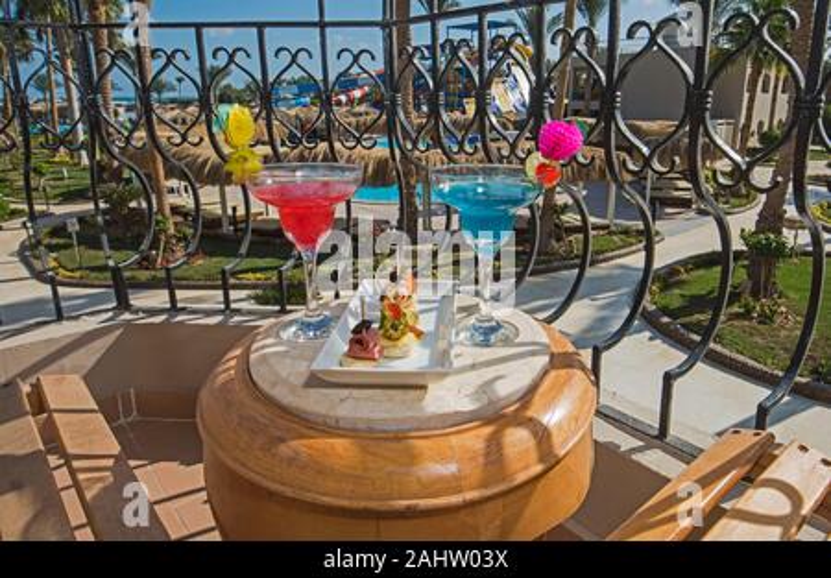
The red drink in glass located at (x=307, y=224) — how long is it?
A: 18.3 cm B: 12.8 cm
A
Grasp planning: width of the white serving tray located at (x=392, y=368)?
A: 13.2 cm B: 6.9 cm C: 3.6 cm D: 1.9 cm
A
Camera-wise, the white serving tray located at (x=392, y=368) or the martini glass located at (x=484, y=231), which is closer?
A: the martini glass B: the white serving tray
B
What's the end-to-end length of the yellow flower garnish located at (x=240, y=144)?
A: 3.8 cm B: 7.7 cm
B
